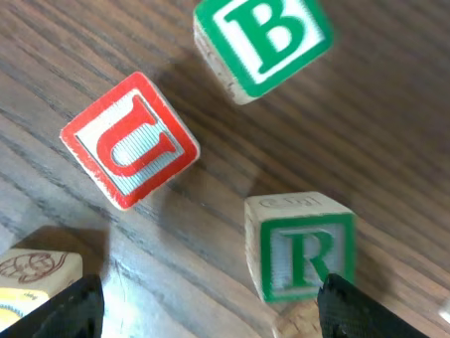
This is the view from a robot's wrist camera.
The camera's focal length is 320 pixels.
**If a divider is placed between the red-faced cube near x=128, y=138 and the pale wooden cube near x=29, y=274, on which side of it in the image does the pale wooden cube near x=29, y=274 end up, left or right?
(a) right
(b) left**
b

**If the red-faced cube near x=128, y=138 and the pale wooden cube near x=29, y=274 exchange spots in this image, where does the pale wooden cube near x=29, y=274 sit relative to the red-faced cube near x=128, y=138, left or right?
(a) left
(b) right**
b

